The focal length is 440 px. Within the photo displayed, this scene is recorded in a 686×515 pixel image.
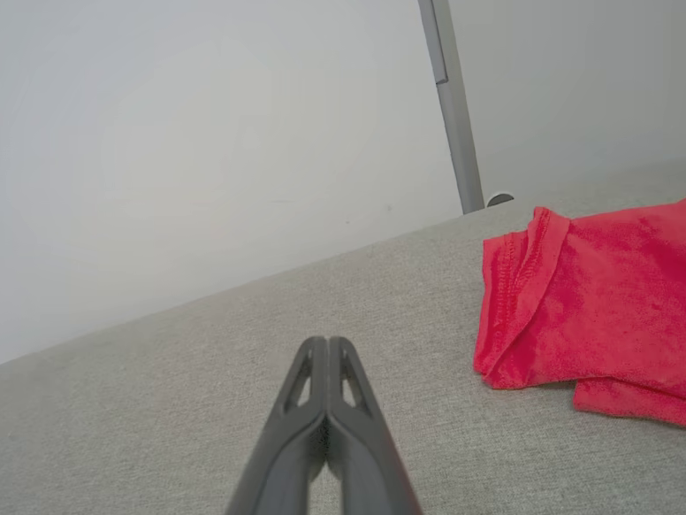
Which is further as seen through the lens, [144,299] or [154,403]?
[144,299]

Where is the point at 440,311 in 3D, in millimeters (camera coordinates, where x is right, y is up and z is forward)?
(69, -39, 310)

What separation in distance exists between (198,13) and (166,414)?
0.458 metres

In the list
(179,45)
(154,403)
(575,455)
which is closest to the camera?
(575,455)

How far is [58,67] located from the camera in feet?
1.735

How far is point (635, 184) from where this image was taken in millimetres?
379

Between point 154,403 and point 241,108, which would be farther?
point 241,108

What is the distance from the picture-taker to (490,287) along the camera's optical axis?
0.863 feet

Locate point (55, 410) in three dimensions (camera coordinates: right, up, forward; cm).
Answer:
(-25.4, -13.5, 36.4)

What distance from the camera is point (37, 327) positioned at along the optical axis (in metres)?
0.680

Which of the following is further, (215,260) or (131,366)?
(215,260)

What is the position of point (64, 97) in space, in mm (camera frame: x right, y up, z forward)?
(-358, 206, 544)

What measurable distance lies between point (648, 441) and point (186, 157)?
0.567 m

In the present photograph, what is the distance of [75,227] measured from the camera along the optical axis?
0.617 meters

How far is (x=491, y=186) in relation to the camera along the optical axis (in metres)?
0.645

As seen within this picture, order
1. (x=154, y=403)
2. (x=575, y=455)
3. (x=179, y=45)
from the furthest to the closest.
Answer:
1. (x=179, y=45)
2. (x=154, y=403)
3. (x=575, y=455)

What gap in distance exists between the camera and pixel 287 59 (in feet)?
1.782

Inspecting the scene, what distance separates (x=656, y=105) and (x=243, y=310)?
0.598 meters

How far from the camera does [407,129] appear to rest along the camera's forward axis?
0.588 meters

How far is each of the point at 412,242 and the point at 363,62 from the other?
27.1 centimetres

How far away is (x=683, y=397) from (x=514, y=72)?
1.597 ft

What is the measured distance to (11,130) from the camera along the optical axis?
55.4cm

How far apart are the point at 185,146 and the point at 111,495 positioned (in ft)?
1.452
